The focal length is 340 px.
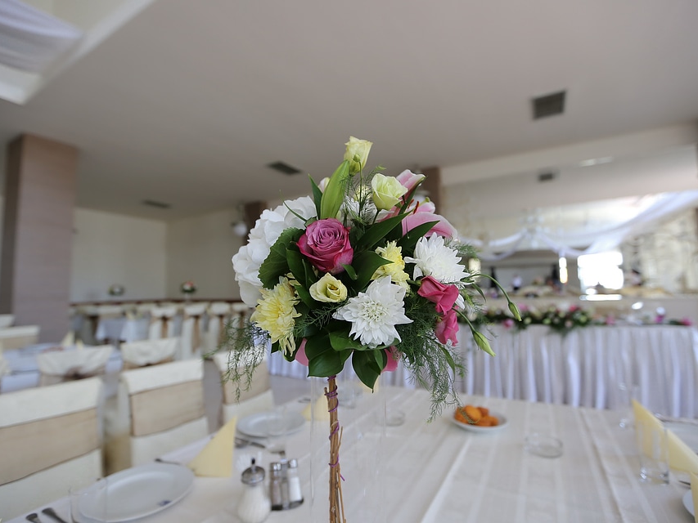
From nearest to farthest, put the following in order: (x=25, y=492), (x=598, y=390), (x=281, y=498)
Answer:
(x=281, y=498) → (x=25, y=492) → (x=598, y=390)

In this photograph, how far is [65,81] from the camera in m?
3.42

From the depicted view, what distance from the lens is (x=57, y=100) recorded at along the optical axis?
375cm

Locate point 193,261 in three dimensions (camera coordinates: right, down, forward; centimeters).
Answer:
(-418, -1, 917)

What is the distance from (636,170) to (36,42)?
8341 millimetres

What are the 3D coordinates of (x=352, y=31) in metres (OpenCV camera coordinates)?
(0.03, -1.90, 2.80)

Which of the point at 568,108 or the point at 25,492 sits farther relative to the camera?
the point at 568,108

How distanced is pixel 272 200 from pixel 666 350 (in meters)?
7.25

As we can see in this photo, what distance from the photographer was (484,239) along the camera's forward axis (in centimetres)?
751

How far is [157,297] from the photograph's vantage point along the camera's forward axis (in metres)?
9.57

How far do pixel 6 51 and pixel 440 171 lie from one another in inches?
221

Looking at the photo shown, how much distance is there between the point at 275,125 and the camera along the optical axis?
4.43 metres

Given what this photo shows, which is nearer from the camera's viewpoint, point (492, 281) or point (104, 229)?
point (492, 281)

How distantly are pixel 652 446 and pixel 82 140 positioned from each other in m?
6.29

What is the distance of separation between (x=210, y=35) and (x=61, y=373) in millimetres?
2746

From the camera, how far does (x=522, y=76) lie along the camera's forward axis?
346 cm

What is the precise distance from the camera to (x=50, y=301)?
457 centimetres

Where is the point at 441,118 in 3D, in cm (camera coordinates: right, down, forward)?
(117, -182, 430)

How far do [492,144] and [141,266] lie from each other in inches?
355

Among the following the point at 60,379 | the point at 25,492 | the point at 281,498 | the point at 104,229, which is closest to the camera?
the point at 281,498

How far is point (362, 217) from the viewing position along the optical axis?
0.62 metres

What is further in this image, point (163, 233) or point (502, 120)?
point (163, 233)

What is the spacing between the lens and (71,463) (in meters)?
1.14
